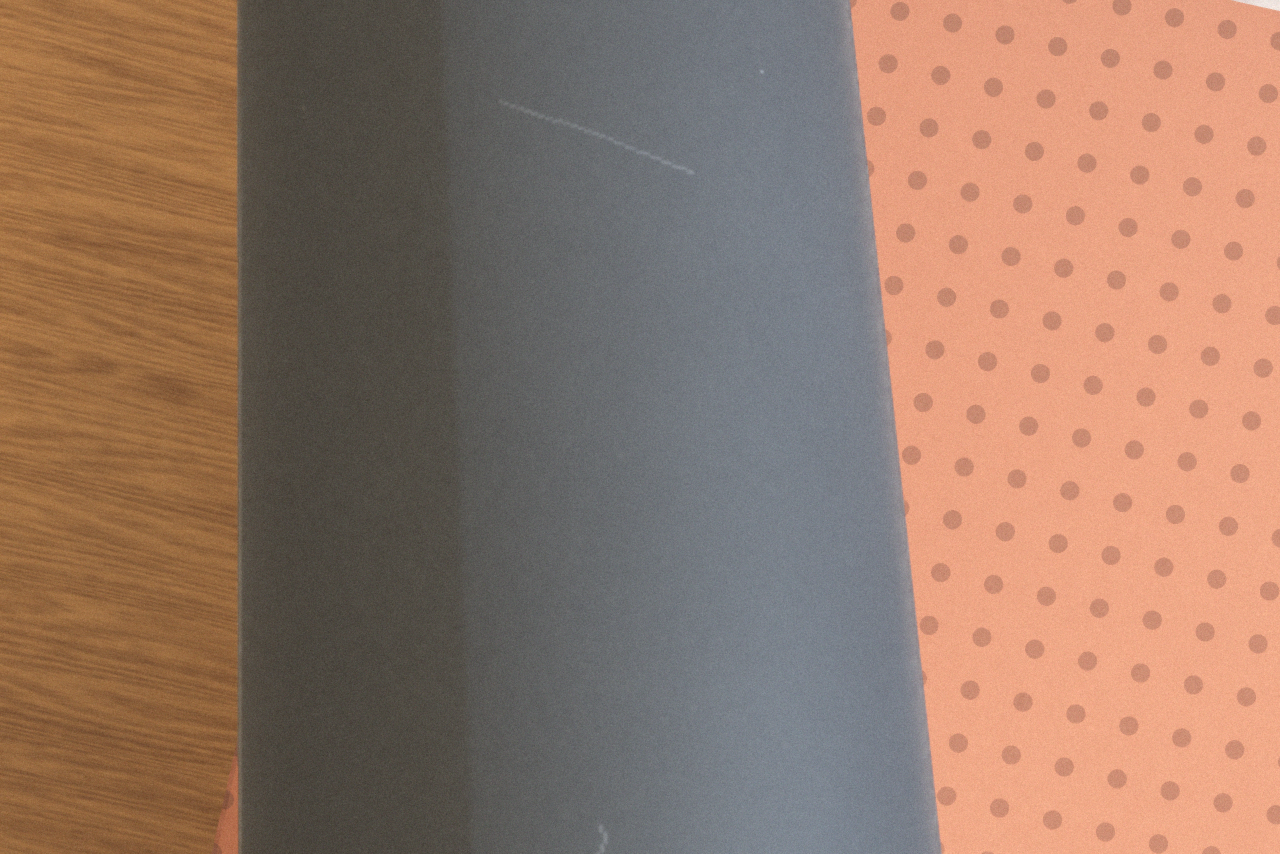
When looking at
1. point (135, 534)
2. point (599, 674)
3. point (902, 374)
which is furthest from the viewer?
point (135, 534)

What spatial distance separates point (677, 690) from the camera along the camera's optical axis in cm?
26.2

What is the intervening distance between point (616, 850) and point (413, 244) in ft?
0.231

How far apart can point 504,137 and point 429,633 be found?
5.6 cm

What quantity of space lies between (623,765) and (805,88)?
8.8cm

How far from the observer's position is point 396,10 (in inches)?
11.66

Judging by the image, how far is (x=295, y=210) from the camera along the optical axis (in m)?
0.297

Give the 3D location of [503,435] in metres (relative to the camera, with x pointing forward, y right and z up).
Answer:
(0.272, -0.014, -0.001)

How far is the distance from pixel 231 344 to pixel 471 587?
4.473ft

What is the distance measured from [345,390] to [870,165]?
69.2 cm

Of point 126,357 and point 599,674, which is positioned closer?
point 599,674

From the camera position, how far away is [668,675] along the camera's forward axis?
0.263 meters

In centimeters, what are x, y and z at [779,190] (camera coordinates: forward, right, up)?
(29.4, 1.5, 2.6)

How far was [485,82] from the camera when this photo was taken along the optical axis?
28.9 centimetres

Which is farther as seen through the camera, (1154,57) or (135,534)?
(135,534)

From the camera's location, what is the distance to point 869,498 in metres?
0.288

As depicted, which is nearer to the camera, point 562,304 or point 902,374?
point 562,304

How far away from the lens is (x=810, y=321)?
29.0 cm

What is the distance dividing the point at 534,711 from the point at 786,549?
3.2cm

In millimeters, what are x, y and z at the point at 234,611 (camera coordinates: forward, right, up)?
(1605, -245, -111)

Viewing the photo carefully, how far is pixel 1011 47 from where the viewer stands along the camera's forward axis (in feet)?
3.145

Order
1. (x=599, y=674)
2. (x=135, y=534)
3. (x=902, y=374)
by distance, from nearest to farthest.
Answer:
(x=599, y=674) → (x=902, y=374) → (x=135, y=534)

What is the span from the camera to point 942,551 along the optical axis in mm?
955
